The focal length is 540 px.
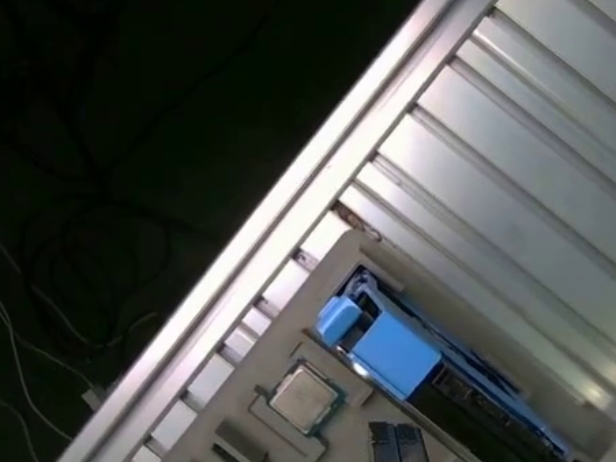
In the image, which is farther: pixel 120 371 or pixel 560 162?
pixel 120 371

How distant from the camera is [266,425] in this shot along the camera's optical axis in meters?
0.337

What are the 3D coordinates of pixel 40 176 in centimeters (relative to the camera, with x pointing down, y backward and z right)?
(-12.1, -125.4, -59.3)

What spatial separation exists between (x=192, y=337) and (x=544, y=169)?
0.253 meters

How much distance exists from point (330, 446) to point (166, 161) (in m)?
0.979

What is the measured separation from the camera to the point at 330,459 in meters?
0.340

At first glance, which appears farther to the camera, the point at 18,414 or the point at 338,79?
the point at 18,414

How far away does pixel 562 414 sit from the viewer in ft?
1.075

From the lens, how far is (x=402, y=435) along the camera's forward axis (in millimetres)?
147

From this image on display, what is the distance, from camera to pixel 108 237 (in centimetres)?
123.9

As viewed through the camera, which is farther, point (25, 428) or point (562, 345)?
point (25, 428)

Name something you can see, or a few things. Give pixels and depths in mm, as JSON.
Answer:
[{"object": "grey fixture", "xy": [216, 432], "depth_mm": 329}, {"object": "disk", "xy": [447, 375], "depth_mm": 189}, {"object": "processor chip", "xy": [303, 398], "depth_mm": 332}]

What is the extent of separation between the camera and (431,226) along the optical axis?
1.124 ft

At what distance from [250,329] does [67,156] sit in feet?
3.418

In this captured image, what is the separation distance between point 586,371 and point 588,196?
113 mm

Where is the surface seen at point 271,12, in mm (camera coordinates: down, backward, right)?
(-475, -1190, -77)

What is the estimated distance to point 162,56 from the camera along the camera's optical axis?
3.985 ft

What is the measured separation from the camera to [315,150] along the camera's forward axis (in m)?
0.350
